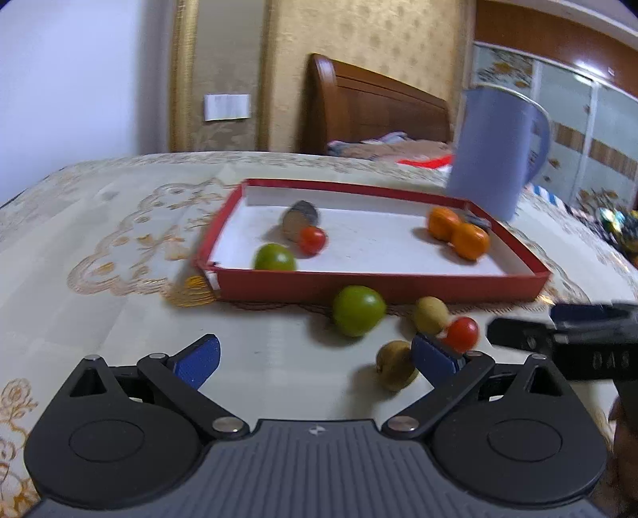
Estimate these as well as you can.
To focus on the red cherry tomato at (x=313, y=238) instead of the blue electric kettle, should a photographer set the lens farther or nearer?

nearer

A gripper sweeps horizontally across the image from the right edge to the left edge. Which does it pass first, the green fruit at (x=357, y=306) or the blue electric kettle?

the blue electric kettle

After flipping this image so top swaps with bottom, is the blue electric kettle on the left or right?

right

